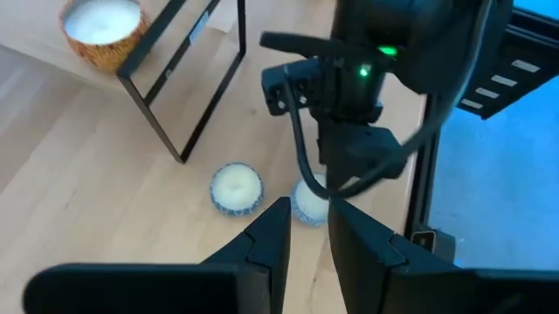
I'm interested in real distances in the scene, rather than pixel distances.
**how far apart pixel [333, 162] and pixel [187, 151]**
21.9cm

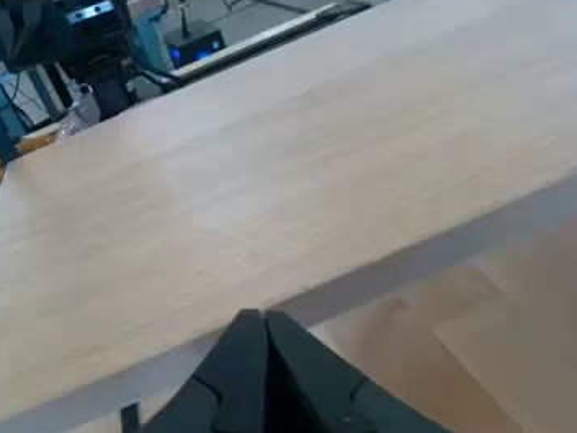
**how far apart pixel [133, 74] and pixel [2, 25]**
25.5cm

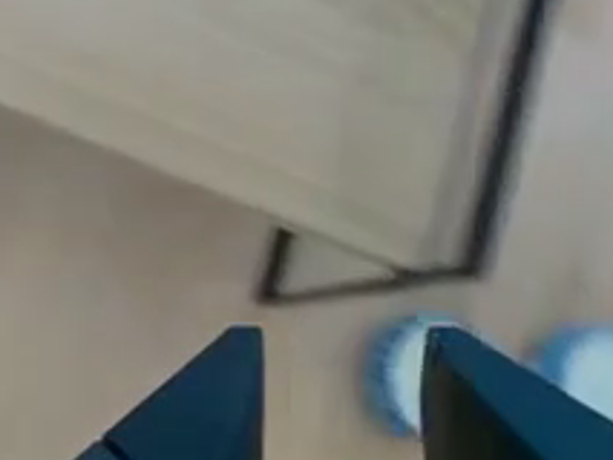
**how far apart pixel [263, 93] and pixel [366, 395]**
20.9cm

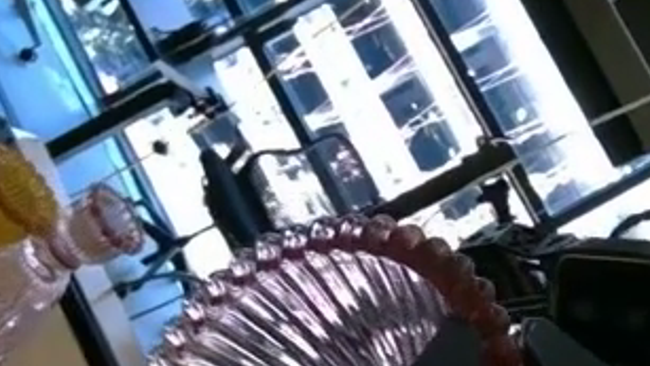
**how far apart pixel [246, 134] and pixel [159, 250]**
71.1cm

